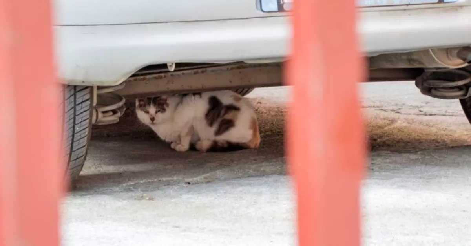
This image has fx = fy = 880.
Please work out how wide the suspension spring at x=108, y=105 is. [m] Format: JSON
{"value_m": 0.14}
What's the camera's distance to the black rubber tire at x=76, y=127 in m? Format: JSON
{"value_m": 2.61}
